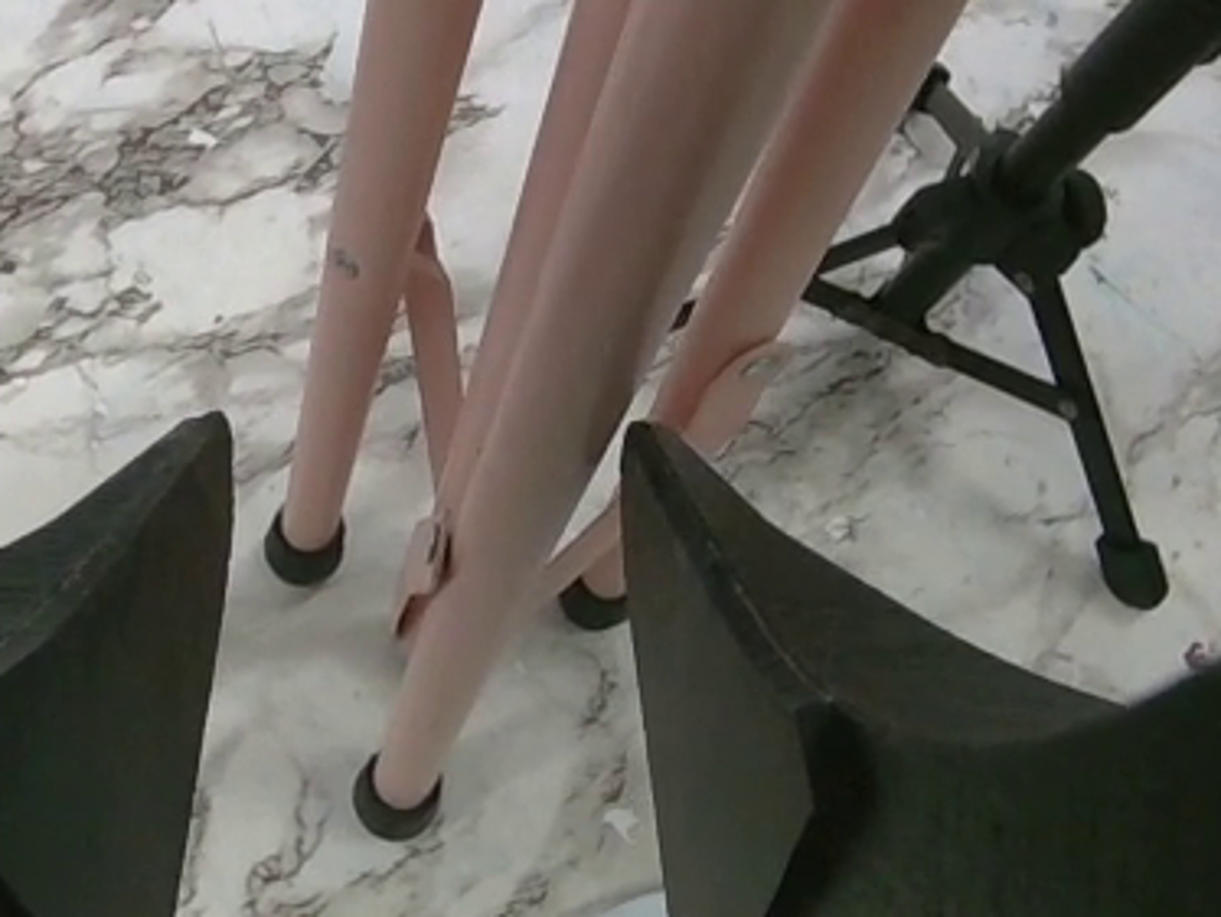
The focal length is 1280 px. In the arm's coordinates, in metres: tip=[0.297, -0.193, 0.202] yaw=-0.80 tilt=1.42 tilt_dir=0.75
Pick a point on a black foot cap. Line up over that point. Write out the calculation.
Black foot cap: at (383, 820)
Going straight down, the gripper lands at: (338, 763)
Offset right in the picture ≈ 0.010 m
Offset up in the picture ≈ -0.014 m
Picture right, in the arm's axes = (cos(yaw), sin(yaw)) = (cos(-0.80), sin(-0.80)) = (0.697, -0.717)
Picture up, in the arm's axes = (-sin(yaw), cos(yaw)) = (0.717, 0.697)
Move = offset right · picture right + offset up · picture up = 0.010 · (0.697, -0.717) + (-0.014) · (0.717, 0.697) = (-0.003, -0.017) m
Goal = tip + move = (0.297, -0.193) + (-0.003, -0.017) = (0.294, -0.210) m
Length of the move = √((-0.003)² + (-0.017)²) = 0.017 m
Lined up to begin with (within 0.02 m)? 0.017 < 0.02, so yes
